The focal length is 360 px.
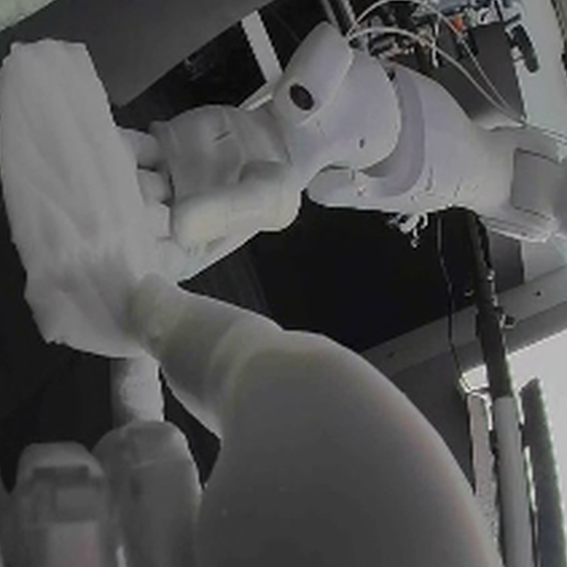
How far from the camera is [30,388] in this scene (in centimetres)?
57.1

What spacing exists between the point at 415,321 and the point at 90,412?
271.7 centimetres

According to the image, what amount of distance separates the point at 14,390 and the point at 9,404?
0.026 m

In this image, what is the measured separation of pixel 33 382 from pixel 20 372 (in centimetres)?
3.6

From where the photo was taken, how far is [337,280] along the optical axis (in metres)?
2.995

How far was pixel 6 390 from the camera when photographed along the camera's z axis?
50.9 cm

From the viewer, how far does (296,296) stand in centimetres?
304.3

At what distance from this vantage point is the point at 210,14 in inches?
22.19

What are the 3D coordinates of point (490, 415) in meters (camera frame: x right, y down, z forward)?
(0.367, 0.159, 0.570)

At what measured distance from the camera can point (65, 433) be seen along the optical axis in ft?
2.038

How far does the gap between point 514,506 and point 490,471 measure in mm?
60

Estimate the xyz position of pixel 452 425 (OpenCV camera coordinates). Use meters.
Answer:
(1.007, 0.600, 1.947)

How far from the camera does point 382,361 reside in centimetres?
276.8

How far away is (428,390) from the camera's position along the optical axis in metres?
2.285

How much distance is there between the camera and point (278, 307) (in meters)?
3.068

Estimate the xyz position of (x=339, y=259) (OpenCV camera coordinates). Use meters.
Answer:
(0.453, -0.163, 2.963)
